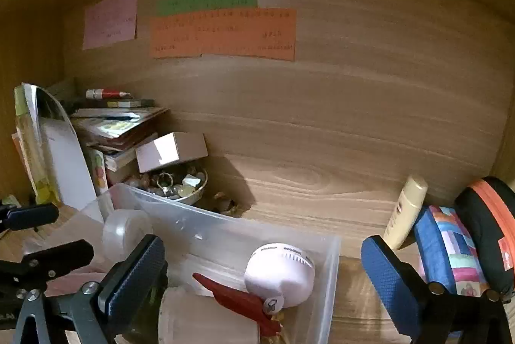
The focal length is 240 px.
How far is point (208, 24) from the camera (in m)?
0.253
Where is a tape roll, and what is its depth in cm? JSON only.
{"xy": [125, 228], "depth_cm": 20.0}
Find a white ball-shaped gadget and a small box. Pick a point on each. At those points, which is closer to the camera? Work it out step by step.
White ball-shaped gadget: pixel (285, 273), depth ≈ 17.6 cm
Small box: pixel (170, 151), depth ≈ 26.5 cm
Comparison: 17.6 < 26.5
Answer: white ball-shaped gadget
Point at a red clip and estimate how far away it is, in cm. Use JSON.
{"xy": [239, 300], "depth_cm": 14.5}
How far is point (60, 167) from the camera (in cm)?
26.8
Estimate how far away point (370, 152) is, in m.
0.277
